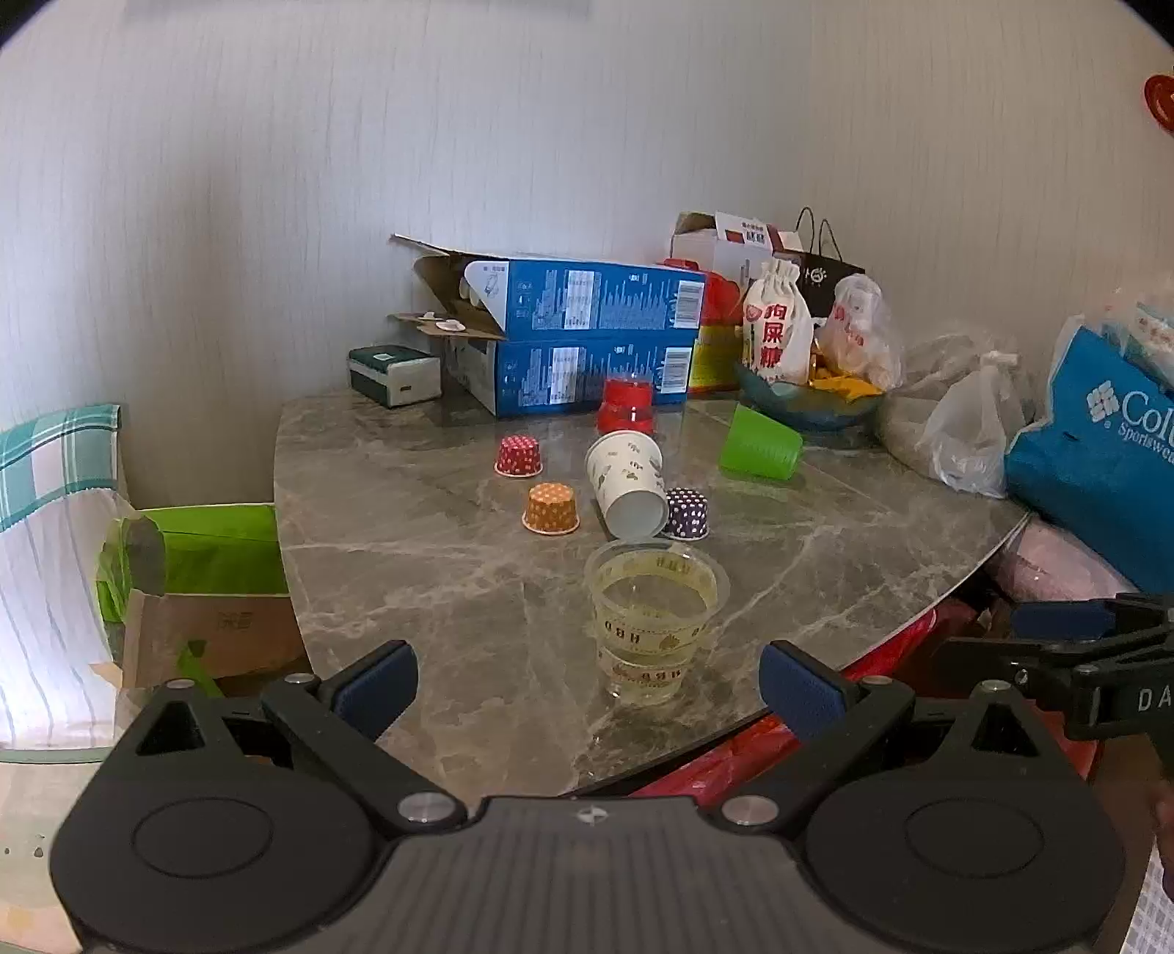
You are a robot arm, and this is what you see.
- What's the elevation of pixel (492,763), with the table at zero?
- about 0.000 metres
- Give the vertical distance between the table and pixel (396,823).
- about 0.174 metres
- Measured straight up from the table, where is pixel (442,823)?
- about 0.174 metres
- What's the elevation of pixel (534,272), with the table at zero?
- about 0.188 metres
